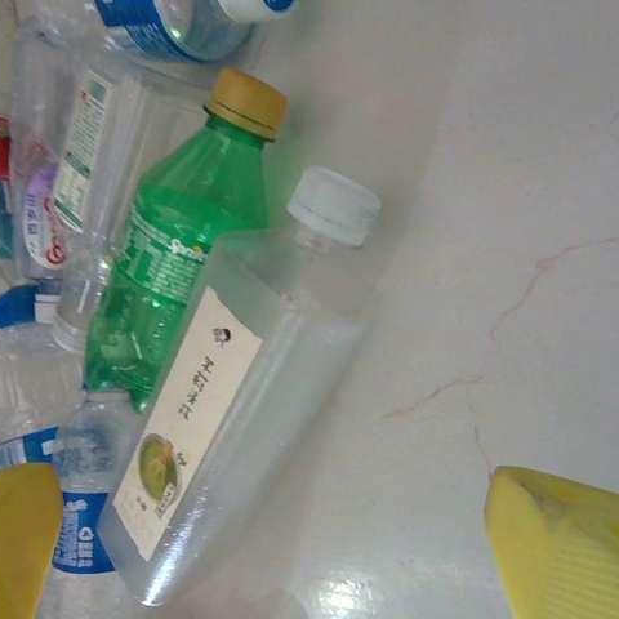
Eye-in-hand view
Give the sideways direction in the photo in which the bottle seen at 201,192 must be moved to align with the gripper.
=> right
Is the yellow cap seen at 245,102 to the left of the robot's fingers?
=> yes
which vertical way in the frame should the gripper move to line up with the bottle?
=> up
